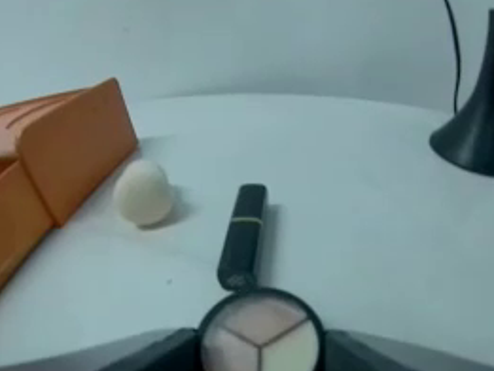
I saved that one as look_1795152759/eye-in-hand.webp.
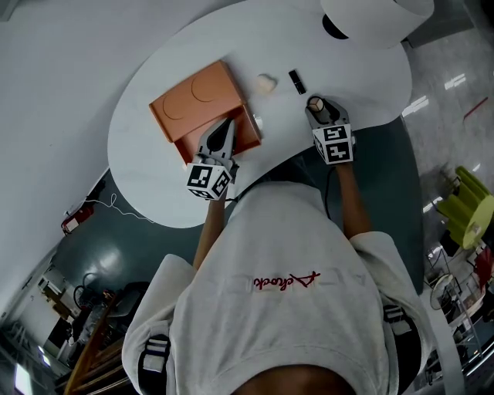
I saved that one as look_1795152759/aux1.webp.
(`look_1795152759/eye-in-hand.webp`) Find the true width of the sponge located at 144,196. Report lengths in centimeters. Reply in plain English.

It's about 4.3 cm across.

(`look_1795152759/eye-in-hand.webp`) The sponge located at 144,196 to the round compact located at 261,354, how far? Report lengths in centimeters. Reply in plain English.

That's roughly 13.2 cm.

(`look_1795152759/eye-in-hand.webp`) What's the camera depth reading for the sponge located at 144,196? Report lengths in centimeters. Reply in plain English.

About 18.6 cm from the camera.

